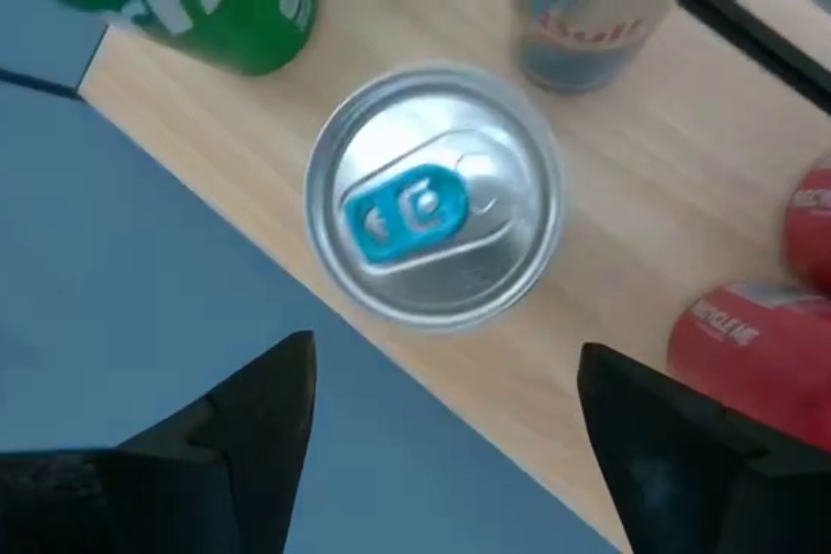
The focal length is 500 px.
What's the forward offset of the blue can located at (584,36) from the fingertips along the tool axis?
54 millimeters.
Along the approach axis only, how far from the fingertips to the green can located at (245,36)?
113 millimeters.
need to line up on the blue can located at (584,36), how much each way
38 millimeters right; 70 millimeters up.
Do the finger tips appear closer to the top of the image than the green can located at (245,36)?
No.
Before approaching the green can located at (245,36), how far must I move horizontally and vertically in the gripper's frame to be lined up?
73 millimeters left; 76 millimeters up.
